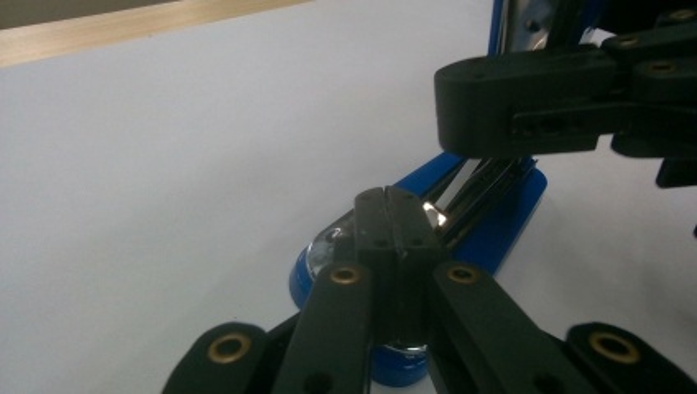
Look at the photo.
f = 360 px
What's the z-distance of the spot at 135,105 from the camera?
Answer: The spot at 135,105 sits about 0.188m away.
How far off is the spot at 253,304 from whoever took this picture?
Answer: 0.123m from the camera.
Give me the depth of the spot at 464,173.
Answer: The spot at 464,173 sits about 0.146m away.
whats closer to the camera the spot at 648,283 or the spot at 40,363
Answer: That's the spot at 40,363.
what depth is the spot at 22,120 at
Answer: Depth: 0.168m.
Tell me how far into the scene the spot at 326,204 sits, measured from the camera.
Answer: Roughly 0.160m.
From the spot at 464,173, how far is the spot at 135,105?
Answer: That's roughly 0.170m.
